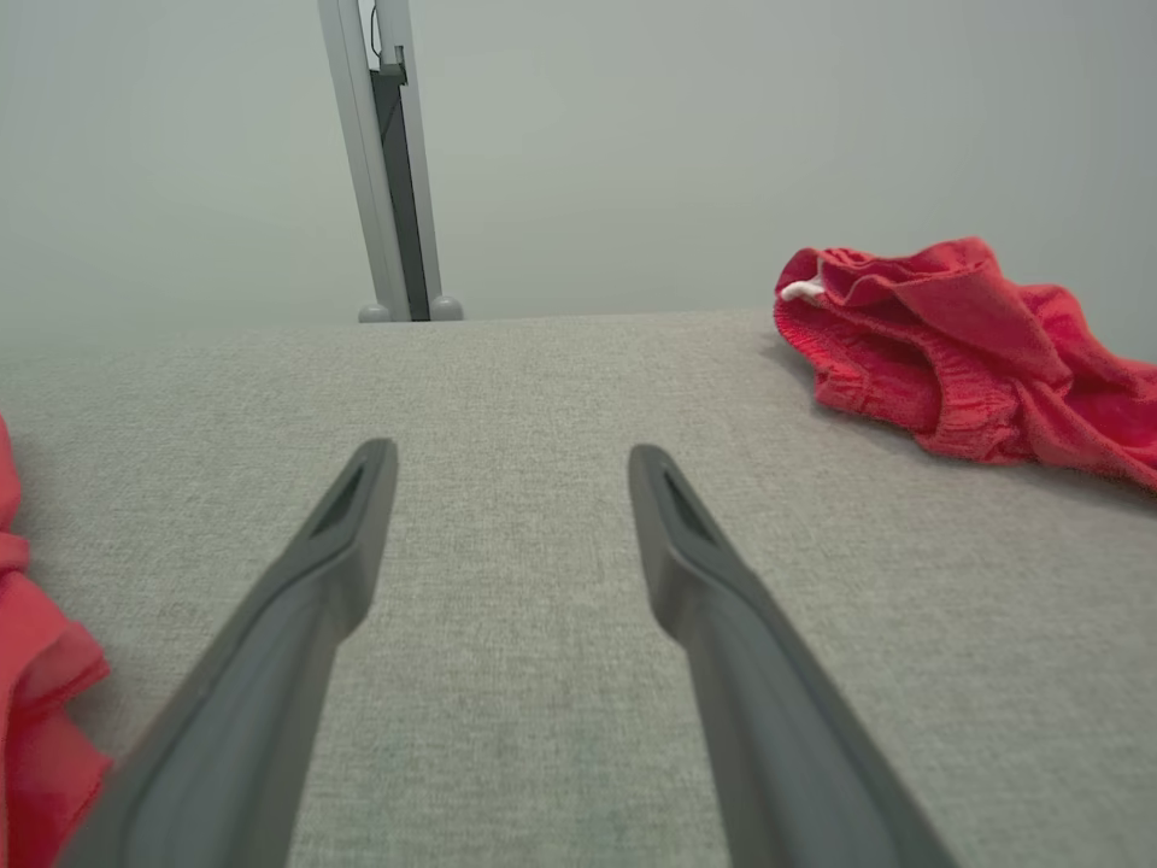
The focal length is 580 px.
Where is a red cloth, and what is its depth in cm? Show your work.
Location: (992, 350)
Edges: (1008, 464), (1078, 301)
Size in pixels = sqrt((1078 - 1008)**2 + (464 - 301)**2) = 177 px
Actual size ~ 6.2 cm
Distance = focal length * actual size / size in pixels = 580 * 6.2 / 177 = 20.3 cm
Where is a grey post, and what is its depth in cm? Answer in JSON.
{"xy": [389, 156], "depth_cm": 61.9}
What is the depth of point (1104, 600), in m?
0.168
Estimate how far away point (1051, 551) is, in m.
0.185
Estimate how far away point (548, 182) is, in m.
0.620
